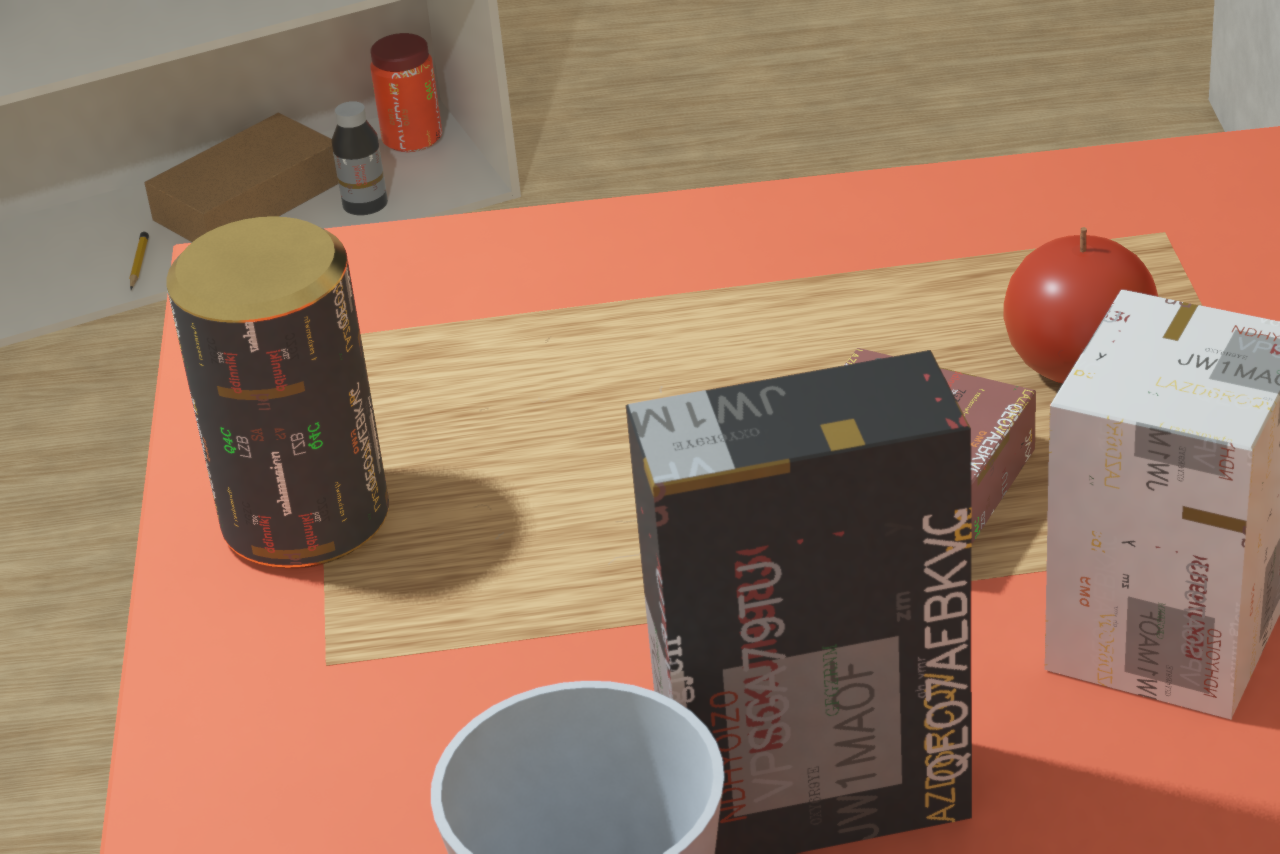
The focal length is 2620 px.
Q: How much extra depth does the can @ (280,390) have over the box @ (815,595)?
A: 149 millimetres.
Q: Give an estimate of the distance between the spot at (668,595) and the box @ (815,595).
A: 46 millimetres.
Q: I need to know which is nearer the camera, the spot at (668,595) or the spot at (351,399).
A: The spot at (668,595).
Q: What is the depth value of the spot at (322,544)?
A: 991 millimetres.
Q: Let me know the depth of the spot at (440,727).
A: 924 millimetres.
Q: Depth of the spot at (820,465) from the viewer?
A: 768 millimetres.
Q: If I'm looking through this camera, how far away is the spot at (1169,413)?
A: 844 millimetres.
